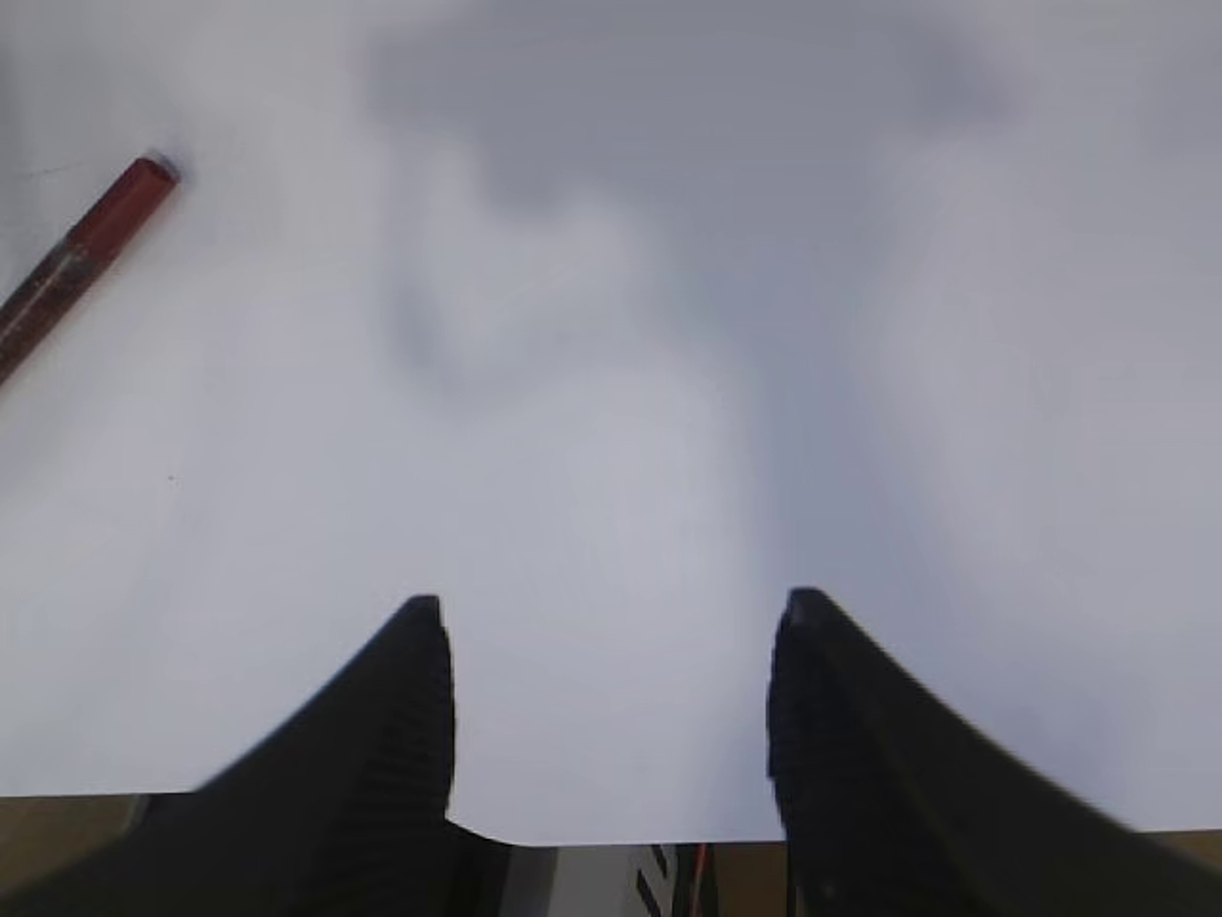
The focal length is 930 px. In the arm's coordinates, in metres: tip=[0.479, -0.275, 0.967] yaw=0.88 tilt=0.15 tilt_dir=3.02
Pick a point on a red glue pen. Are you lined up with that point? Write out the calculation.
Red glue pen: at (77, 268)
Going straight down, the gripper lands at: (640, 337)
Gap right in the image ≈ -0.166 m
Gap up in the image ≈ 0.020 m
Image right, in the arm's axes = (cos(yaw), sin(yaw)) = (cos(0.88), sin(0.88)) = (0.637, 0.771)
Image up, in the arm's axes = (-sin(yaw), cos(yaw)) = (-0.771, 0.637)
Move = gap right × image right + gap up × image up = -0.166 × (0.637, 0.771) + 0.020 × (-0.771, 0.637) = (-0.121, -0.115) m
Target = tip + move = (0.479, -0.275) + (-0.121, -0.115) = (0.358, -0.390) m
Distance to move = √((-0.121)² + (-0.115)²) = 0.167 m
Lined up (within 0.02 m)? 0.167 ≥ 0.02, so no
